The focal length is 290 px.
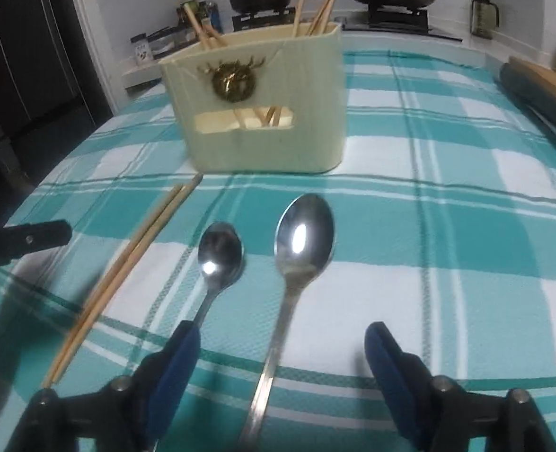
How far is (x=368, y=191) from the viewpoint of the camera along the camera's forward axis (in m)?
0.233

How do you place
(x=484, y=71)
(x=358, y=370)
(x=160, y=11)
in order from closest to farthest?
(x=358, y=370) → (x=484, y=71) → (x=160, y=11)

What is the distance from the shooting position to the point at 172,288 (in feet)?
0.628

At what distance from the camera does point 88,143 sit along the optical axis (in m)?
0.477

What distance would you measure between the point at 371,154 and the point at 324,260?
0.145m

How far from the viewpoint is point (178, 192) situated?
27.5cm

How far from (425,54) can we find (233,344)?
2.304 ft

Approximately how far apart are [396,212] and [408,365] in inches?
6.04

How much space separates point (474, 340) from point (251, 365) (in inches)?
5.09

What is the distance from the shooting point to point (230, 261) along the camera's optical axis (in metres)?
0.186

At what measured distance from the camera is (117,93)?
750 millimetres

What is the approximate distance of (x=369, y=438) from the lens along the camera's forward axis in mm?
107

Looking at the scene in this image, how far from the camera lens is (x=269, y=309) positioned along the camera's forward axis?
170 millimetres

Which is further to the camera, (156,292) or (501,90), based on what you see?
(501,90)

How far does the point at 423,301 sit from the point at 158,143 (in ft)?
1.239

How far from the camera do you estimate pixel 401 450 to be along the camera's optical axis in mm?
99

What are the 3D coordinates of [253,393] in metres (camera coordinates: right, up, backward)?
(-0.013, -0.087, -0.134)

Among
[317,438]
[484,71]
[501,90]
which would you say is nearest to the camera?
[317,438]

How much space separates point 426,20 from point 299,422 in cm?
97.8

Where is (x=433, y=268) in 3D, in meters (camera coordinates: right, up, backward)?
(0.102, -0.026, -0.170)

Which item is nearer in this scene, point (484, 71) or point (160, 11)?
point (484, 71)

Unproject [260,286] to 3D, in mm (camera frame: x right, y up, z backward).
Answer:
(-11, -39, -184)
